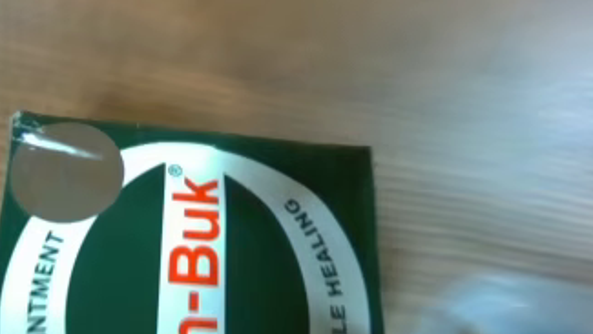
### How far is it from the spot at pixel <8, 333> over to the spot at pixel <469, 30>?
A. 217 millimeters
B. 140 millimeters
B

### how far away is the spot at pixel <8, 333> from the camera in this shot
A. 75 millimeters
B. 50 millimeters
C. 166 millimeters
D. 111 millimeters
A

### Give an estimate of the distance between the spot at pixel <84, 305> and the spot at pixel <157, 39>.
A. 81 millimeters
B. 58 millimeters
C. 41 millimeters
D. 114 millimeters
A

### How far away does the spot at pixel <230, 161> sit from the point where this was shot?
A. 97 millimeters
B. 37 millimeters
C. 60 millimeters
A

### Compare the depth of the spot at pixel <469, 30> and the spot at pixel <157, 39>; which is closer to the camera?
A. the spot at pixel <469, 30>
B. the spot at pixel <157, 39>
B

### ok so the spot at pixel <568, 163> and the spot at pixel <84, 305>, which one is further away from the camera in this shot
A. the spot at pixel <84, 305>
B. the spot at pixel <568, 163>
B

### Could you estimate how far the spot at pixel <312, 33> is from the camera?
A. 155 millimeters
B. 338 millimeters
A

